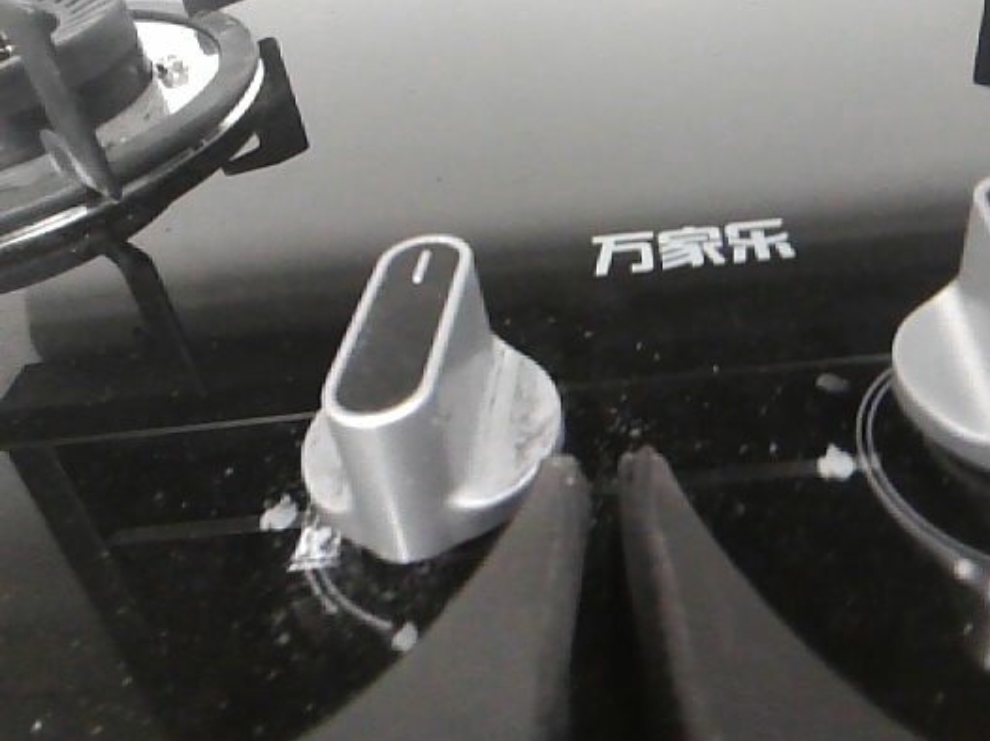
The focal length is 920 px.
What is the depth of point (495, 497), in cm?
14.7
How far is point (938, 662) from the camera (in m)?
0.13
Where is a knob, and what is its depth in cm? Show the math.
Location: (437, 424)
Edge pixels: (379, 556), (485, 315)
Size in the image = √((485 − 379)² + (556 − 315)²) = 263 px
Real size ≈ 4.2 cm
Distance from the camera = focal length × real size ÷ size in the image = 920 × 4.2 ÷ 263 = 14.7 cm
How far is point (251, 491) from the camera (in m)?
0.17
